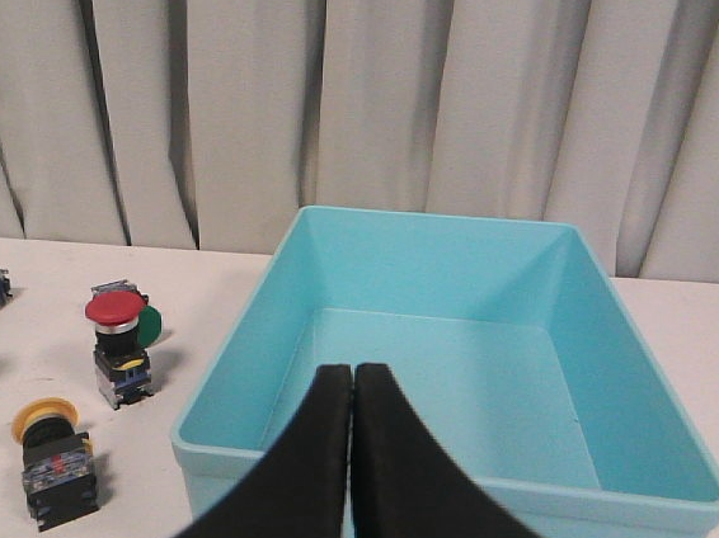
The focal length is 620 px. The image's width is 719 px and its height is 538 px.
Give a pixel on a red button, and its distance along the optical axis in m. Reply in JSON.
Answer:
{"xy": [118, 345], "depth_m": 0.436}

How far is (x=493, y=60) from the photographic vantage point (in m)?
0.564

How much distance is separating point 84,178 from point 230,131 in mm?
176

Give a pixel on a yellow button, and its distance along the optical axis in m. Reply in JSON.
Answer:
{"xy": [51, 461], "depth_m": 0.360}

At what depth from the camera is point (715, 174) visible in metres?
0.603

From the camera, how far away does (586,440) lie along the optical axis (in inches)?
17.03

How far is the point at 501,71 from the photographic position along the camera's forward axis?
1.865 ft

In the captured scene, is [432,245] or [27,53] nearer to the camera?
[432,245]

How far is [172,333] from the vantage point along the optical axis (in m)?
0.547

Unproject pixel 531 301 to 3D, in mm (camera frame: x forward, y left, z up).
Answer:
(558, -152, -29)

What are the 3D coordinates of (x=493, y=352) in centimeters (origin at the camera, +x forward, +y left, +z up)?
(53.2, -11.3, -7.0)

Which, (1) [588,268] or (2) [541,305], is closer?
(1) [588,268]

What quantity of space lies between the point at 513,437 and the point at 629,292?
287 mm

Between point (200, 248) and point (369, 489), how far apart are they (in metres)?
0.647

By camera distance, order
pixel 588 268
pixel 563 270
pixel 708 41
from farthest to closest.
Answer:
pixel 708 41
pixel 563 270
pixel 588 268

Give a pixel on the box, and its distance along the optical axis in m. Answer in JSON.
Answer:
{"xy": [241, 348], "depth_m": 0.372}

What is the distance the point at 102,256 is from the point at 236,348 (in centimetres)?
37.9

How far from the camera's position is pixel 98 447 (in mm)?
416

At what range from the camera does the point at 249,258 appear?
684mm

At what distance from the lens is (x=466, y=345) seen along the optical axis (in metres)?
0.539
